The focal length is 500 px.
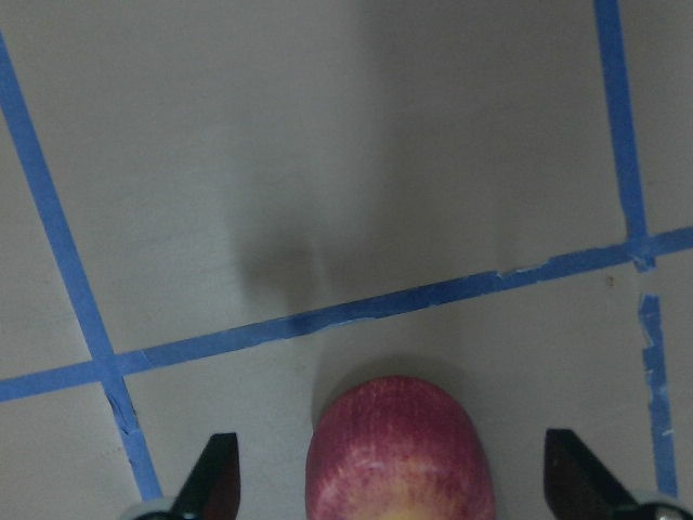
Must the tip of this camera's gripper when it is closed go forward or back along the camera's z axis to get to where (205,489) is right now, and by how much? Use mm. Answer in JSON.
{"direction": "back", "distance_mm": 44}

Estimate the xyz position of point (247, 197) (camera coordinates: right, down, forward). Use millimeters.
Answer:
(-43, -27, 209)

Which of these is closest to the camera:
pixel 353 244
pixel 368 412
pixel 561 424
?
pixel 368 412

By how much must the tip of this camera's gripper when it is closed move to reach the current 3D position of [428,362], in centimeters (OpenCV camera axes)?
(2.3, -1.2, 6.7)

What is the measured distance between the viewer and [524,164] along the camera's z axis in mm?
211

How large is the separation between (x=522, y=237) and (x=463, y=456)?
0.094 meters

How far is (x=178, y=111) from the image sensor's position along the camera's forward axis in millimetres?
202

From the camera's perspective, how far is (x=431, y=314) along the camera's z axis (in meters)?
0.223

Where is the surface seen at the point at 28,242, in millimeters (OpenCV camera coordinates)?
(-134, -8, 210)

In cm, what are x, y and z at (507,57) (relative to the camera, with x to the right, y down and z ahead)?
(6.4, -8.2, 20.2)

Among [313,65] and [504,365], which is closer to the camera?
[313,65]

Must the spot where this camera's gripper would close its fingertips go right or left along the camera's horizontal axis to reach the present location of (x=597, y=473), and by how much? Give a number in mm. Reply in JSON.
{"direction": "right", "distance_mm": 46}

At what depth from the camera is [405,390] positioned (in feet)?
0.684

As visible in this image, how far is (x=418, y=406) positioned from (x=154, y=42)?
0.579 feet

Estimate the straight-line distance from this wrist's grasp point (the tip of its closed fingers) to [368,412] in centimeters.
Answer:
3.4

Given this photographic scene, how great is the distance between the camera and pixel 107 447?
230 mm

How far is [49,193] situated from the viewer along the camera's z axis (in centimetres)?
20.6

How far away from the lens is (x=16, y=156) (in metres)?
0.203

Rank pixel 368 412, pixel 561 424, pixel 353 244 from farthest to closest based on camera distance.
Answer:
pixel 561 424 → pixel 353 244 → pixel 368 412

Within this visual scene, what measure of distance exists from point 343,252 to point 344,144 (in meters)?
0.045

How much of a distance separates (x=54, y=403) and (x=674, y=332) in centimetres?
28.2

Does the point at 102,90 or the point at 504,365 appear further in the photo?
the point at 504,365

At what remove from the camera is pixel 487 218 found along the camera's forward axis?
215 mm

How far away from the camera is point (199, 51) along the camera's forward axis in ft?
0.648

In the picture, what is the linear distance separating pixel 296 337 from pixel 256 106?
0.099 metres

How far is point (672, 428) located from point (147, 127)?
27.3 centimetres

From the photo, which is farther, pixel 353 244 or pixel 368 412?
pixel 353 244
